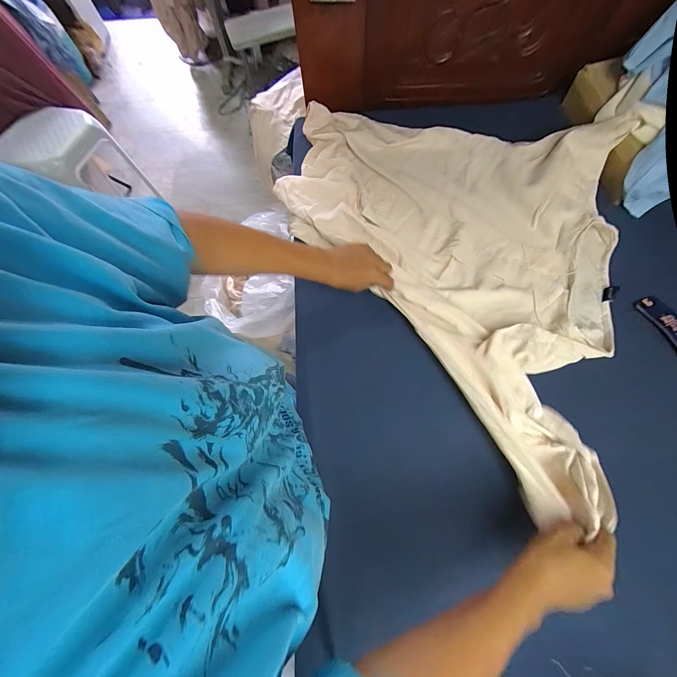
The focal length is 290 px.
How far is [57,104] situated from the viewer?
3.581 feet

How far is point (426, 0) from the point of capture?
0.490 meters

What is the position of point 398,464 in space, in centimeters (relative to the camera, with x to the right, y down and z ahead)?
(10.0, 20.9, 47.8)

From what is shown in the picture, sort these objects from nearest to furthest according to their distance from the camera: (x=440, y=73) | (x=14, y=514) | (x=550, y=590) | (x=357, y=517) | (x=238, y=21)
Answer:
1. (x=14, y=514)
2. (x=550, y=590)
3. (x=357, y=517)
4. (x=440, y=73)
5. (x=238, y=21)

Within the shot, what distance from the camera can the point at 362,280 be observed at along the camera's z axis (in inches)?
16.99

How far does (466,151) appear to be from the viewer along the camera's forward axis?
0.576 metres

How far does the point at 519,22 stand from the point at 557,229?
38.6 cm

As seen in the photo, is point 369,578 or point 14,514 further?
point 369,578

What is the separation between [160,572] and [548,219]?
673mm

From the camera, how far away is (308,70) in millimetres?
622

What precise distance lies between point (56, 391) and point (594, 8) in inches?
36.19

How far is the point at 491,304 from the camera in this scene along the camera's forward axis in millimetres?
483

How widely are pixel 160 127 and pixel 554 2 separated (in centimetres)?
242.5

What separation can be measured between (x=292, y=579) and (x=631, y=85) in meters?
0.875

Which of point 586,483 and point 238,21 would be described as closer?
point 586,483

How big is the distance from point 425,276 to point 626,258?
370mm

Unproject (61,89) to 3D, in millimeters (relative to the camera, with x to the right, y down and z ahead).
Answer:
(-1056, -947, 1091)

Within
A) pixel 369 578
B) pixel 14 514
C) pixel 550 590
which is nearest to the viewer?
pixel 14 514

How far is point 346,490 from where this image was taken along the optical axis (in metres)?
0.465

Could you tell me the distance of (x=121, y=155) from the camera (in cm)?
120.3

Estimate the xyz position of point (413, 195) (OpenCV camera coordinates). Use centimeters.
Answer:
(14.4, -27.4, 54.9)

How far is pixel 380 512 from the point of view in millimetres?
445

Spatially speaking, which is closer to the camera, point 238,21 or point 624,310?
point 624,310
